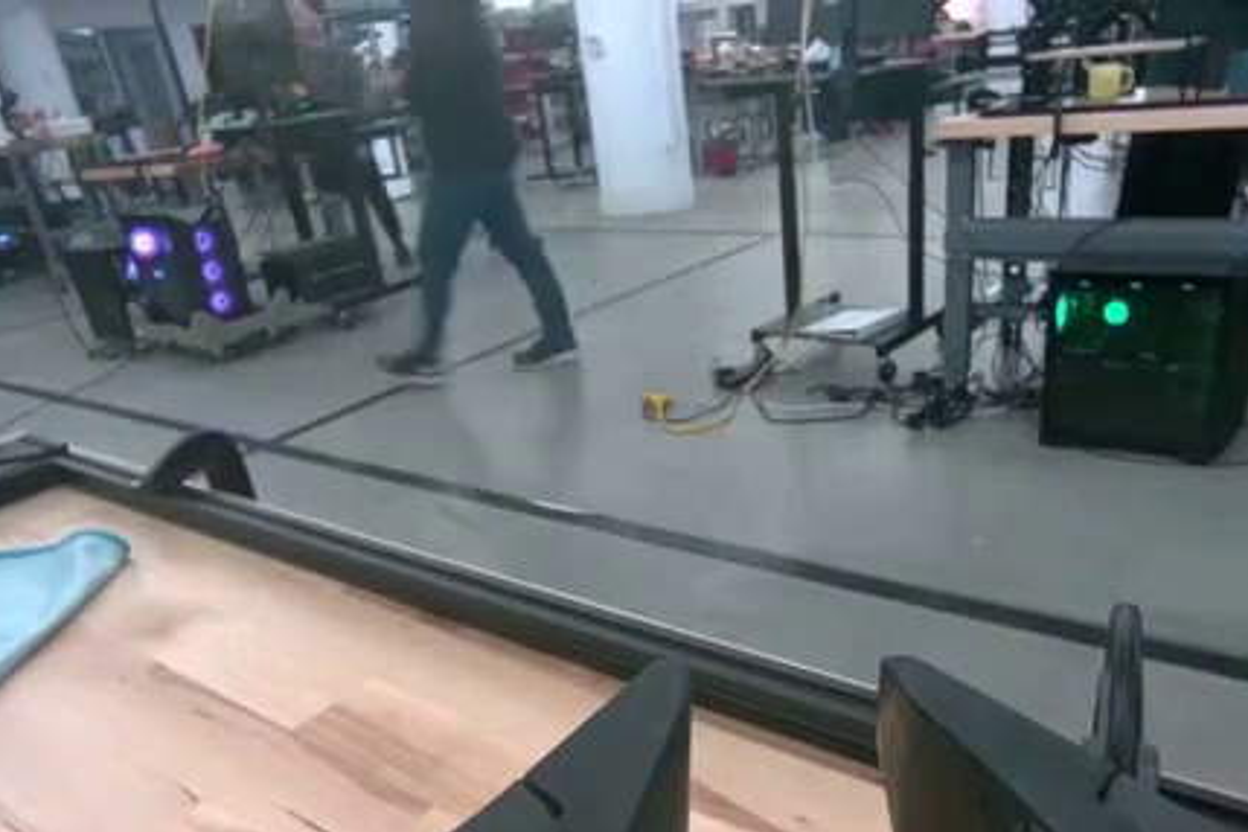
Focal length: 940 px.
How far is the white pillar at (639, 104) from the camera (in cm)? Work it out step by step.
True size ≈ 55.8 cm
Endpoints: (589, 110), (684, 100)
Apparent size = √((684 − 589)² + (110 − 100)²) = 96 px
Depth = focal length × true size / apparent size = 940 × 55.8 / 96 = 546.4 cm
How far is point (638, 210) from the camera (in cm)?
573.6
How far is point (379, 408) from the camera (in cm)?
338.9
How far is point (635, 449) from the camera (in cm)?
286.5
